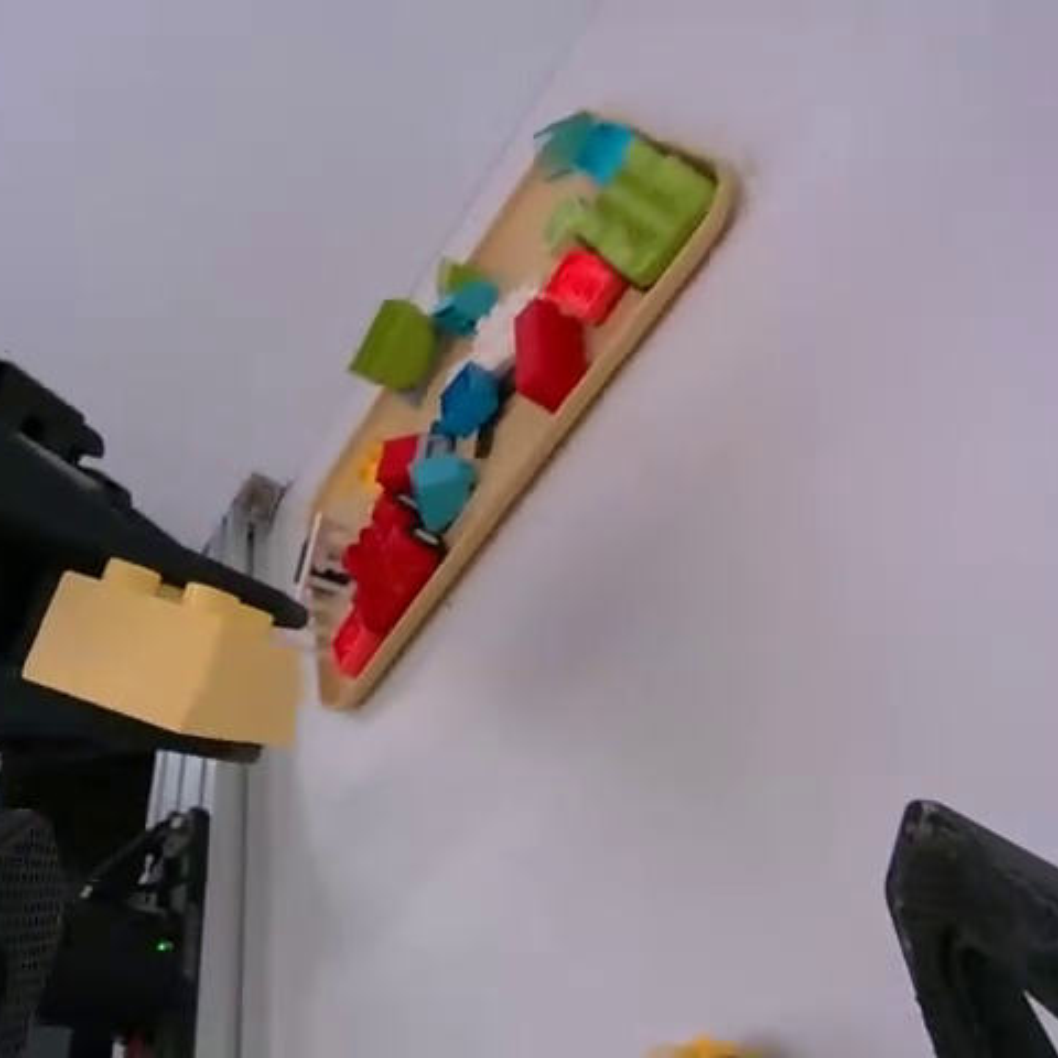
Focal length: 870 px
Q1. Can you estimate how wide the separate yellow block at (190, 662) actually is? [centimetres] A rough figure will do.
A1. I'd say 2 cm.

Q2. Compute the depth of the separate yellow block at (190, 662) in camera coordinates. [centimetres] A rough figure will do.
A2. It's about 14 cm away.

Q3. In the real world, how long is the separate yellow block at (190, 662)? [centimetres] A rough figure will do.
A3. around 5 cm

